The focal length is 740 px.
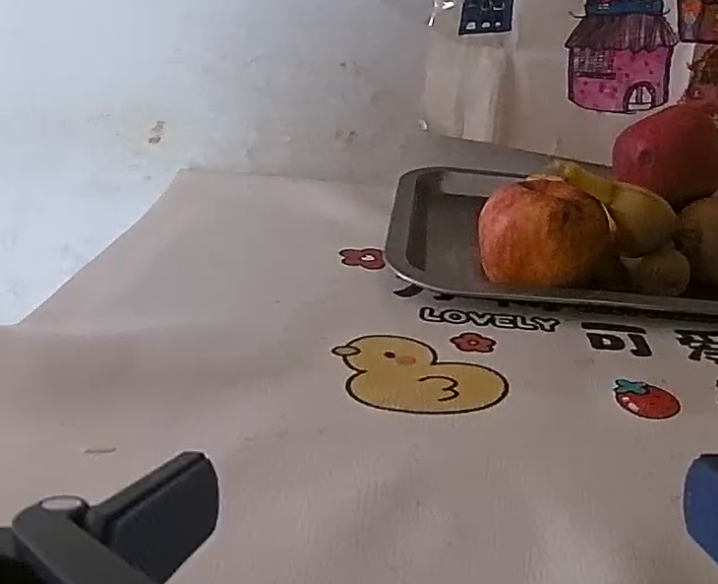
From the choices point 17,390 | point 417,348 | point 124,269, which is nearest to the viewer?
point 17,390

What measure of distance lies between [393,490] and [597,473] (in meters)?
0.072

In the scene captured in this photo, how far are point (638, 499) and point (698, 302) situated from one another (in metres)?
0.154

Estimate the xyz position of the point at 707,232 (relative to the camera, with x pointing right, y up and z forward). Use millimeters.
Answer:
(199, 34, 382)

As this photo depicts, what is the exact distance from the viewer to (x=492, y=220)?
1.165ft

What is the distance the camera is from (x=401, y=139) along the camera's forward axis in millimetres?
524

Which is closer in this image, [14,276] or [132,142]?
[132,142]

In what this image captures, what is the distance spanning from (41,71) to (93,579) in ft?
1.789

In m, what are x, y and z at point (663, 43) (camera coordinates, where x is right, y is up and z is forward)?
(0.215, 0.180, 0.469)

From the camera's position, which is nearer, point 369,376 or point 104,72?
point 369,376

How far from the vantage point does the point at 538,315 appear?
1.160 feet

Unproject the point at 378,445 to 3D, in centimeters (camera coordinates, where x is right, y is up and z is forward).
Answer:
(0.6, -5.4, 25.1)

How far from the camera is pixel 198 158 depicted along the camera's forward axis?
1.788 ft

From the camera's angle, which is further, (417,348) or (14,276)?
(14,276)

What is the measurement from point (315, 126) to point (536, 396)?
310 millimetres

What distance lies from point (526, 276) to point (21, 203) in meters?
0.441

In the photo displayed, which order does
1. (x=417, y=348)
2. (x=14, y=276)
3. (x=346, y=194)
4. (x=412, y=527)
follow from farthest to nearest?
(x=14, y=276) > (x=346, y=194) > (x=417, y=348) > (x=412, y=527)

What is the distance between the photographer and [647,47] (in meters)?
0.472

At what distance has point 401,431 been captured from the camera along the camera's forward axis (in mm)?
260

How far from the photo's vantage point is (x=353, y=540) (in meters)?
0.207

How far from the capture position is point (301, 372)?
0.962 feet

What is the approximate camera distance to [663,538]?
8.08 inches

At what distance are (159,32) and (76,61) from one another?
0.247ft
